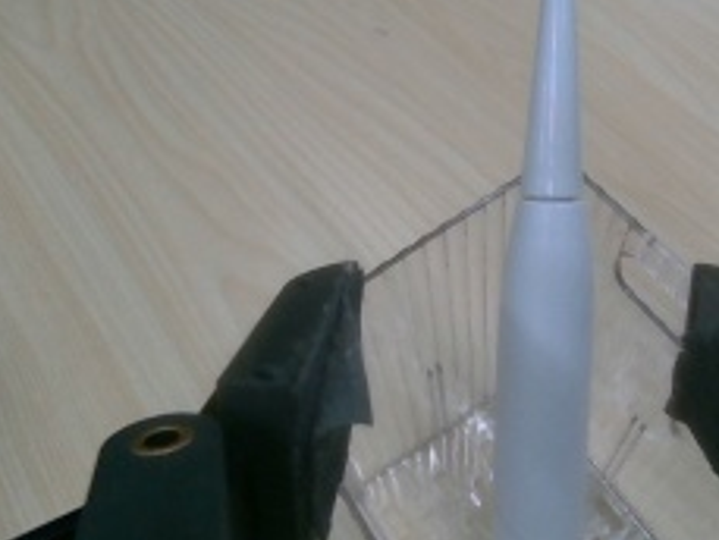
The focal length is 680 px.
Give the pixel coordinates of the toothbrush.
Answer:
(544, 346)

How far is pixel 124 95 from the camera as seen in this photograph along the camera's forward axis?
0.381m

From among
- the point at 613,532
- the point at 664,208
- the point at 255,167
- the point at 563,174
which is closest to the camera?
the point at 563,174

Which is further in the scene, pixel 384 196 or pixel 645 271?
pixel 384 196

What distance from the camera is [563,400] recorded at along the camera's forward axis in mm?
160

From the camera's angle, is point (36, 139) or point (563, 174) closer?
point (563, 174)

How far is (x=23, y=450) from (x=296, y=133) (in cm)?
18.2

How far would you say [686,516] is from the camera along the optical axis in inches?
8.66

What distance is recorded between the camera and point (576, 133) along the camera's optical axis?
154mm

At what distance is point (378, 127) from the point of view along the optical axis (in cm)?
34.8

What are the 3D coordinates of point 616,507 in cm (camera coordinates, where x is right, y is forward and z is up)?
(8.9, 22.7, -8.3)

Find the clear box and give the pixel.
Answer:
(425,362)

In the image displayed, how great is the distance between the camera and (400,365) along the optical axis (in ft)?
0.654

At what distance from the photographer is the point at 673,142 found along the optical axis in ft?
1.043

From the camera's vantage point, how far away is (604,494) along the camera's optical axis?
230 millimetres

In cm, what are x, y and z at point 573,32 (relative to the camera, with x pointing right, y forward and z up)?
(4.9, 15.1, 5.5)

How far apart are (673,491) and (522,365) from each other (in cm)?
10.5

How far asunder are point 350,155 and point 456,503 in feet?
0.575

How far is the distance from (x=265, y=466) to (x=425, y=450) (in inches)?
7.28
